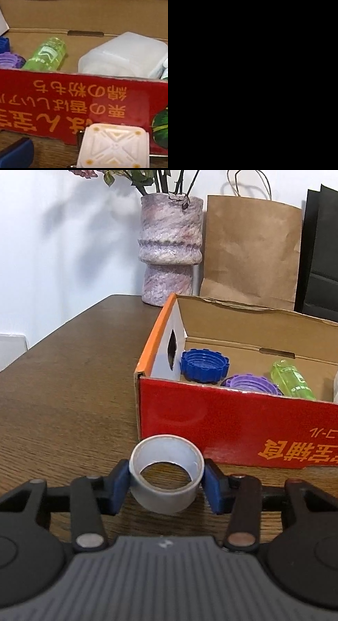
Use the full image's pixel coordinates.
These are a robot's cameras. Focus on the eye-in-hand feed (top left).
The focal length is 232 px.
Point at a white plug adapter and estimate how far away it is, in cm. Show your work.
Position in the image: (112, 161)
Edges: (77, 158), (149, 165)
Size in pixels = sqrt((149 - 77)^2 + (165 - 158)^2) = 72 px
Real size ≈ 4.3 cm
Depth = focal length * real size / size in pixels = 232 * 4.3 / 72 = 13.9 cm
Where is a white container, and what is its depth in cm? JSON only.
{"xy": [128, 53], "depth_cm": 21.8}
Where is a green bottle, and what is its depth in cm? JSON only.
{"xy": [46, 52], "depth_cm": 24.6}
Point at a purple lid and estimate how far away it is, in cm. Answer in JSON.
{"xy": [1, 59], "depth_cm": 24.8}
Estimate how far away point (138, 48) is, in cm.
22.8
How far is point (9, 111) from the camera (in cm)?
16.5
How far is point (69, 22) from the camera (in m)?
0.363
